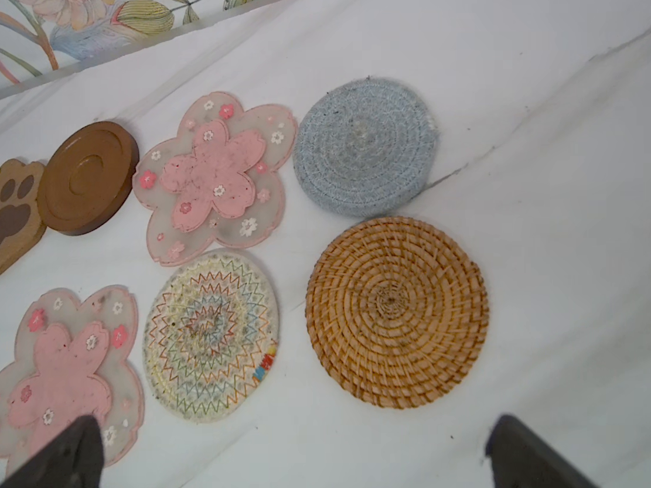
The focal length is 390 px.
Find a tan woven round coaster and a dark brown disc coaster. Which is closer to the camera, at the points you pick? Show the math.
Tan woven round coaster: at (397, 304), depth: about 23.6 cm
Dark brown disc coaster: at (89, 173), depth: about 37.5 cm
Compare the depths: 23.6 < 37.5
Closer: tan woven round coaster
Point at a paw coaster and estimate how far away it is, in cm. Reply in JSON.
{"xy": [3, 227], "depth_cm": 39.0}
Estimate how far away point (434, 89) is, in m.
0.289
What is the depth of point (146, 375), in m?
0.279
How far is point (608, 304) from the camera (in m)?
0.205
